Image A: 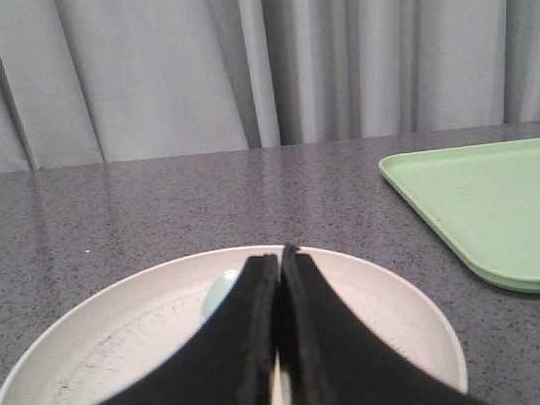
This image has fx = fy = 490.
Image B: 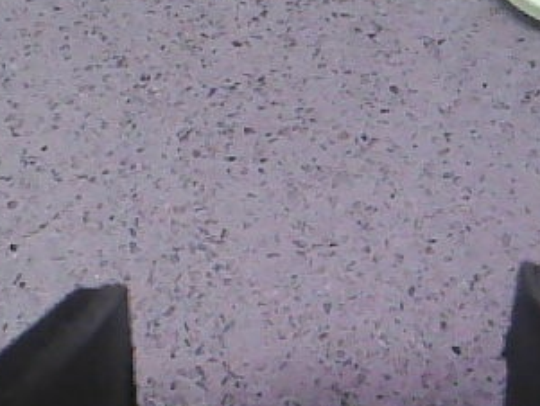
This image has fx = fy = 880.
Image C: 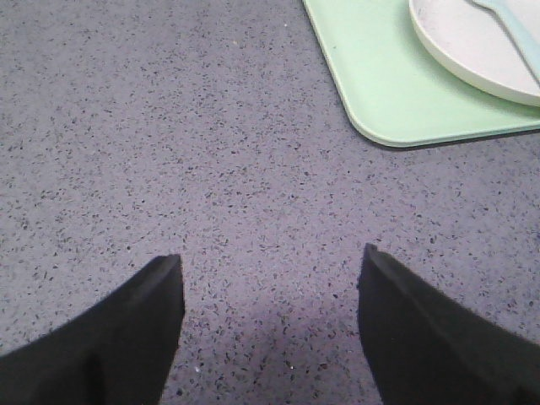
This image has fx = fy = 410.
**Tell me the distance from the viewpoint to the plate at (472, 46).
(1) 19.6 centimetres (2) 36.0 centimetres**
2

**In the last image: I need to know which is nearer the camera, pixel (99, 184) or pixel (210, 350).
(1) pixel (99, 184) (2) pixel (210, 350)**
2

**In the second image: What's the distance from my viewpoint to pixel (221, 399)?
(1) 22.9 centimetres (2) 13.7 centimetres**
1

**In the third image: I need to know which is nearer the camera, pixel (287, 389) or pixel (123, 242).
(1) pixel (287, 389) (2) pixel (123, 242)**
1

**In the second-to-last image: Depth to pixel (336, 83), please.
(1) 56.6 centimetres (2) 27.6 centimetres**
2

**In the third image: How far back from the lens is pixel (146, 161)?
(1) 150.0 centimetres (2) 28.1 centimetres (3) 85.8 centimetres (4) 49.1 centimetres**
2

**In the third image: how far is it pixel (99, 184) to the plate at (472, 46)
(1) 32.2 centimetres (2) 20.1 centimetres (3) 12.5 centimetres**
1

